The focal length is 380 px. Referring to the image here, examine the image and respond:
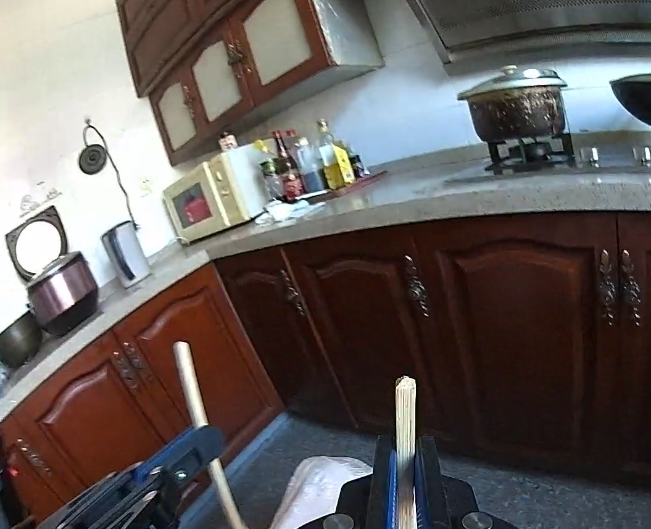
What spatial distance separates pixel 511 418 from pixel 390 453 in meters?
0.855

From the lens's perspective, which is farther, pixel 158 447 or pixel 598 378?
pixel 158 447

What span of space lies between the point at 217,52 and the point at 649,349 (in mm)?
1603

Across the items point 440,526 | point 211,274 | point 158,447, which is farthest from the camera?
point 211,274

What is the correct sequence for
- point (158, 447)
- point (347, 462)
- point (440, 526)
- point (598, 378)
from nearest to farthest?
1. point (440, 526)
2. point (347, 462)
3. point (598, 378)
4. point (158, 447)

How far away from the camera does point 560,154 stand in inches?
28.88

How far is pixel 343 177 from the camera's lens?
3.966 ft

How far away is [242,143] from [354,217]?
115.8 cm

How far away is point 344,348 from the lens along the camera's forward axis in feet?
3.455

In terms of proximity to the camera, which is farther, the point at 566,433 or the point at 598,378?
the point at 566,433

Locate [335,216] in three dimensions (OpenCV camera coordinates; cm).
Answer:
(2.0, -10.7, 85.0)

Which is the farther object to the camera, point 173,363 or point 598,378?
point 173,363

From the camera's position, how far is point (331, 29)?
100.7 cm

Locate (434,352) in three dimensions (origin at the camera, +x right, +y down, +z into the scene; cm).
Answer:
(25.5, 20.6, 85.2)

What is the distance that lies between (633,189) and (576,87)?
2.025ft

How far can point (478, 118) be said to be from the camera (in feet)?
2.502

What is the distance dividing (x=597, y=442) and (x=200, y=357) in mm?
1214

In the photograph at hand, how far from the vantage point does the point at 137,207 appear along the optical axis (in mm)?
1619

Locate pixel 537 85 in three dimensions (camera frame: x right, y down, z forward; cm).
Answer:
(39.7, -39.4, 63.1)

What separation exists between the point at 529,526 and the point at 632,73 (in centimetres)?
126.5

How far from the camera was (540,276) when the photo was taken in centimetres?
61.1

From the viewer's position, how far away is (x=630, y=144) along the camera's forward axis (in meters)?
0.778

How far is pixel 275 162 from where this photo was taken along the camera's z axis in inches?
52.07
